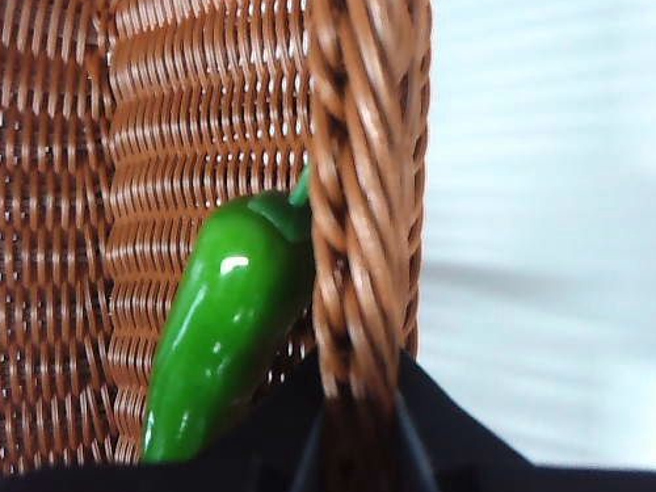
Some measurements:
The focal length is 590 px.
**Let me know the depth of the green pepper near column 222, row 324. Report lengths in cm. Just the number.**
14.3

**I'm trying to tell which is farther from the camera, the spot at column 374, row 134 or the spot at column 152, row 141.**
spot at column 152, row 141

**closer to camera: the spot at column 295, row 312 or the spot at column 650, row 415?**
spot at column 295, row 312

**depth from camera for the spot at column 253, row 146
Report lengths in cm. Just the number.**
19.5

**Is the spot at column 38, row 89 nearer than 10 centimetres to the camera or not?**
No

